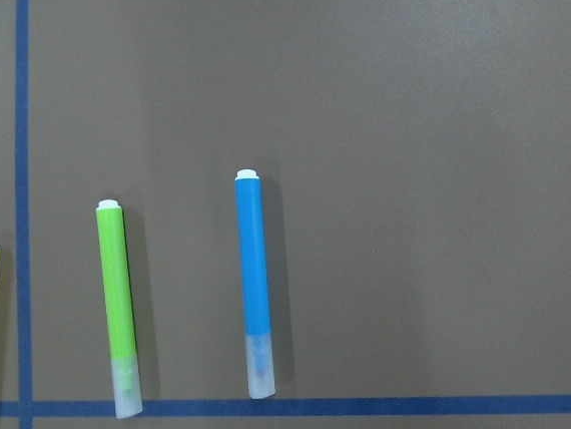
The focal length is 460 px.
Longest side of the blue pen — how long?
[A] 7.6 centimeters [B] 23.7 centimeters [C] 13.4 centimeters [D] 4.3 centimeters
C

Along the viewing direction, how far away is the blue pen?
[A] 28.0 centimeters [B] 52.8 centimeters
A

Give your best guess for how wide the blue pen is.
1.4 centimeters

